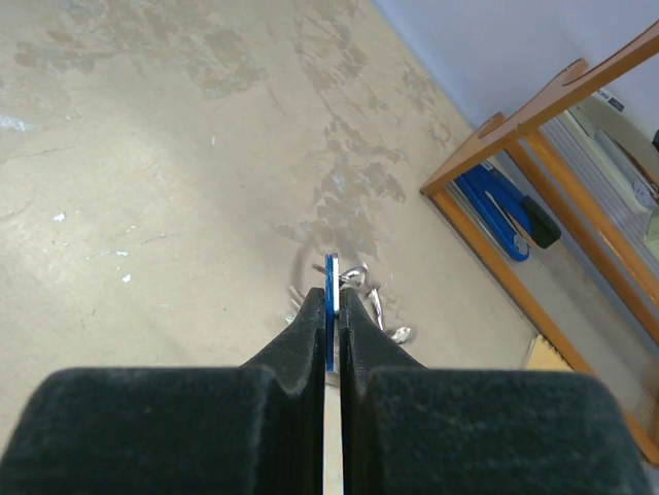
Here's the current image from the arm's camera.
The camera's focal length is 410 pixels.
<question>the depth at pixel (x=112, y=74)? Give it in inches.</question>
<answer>I'd estimate 14.7 in.</answer>
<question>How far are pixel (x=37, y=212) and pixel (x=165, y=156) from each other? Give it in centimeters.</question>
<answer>Best guess: 11.3 cm.</answer>
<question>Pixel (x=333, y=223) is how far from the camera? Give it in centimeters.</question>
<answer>43.5 cm or so.</answer>
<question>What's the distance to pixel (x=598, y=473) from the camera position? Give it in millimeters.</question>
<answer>Close to 29 mm.</answer>
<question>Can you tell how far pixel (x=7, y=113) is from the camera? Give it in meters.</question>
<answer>It's roughly 0.328 m from the lens.</answer>
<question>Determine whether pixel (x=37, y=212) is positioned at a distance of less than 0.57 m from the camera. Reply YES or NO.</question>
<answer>YES</answer>
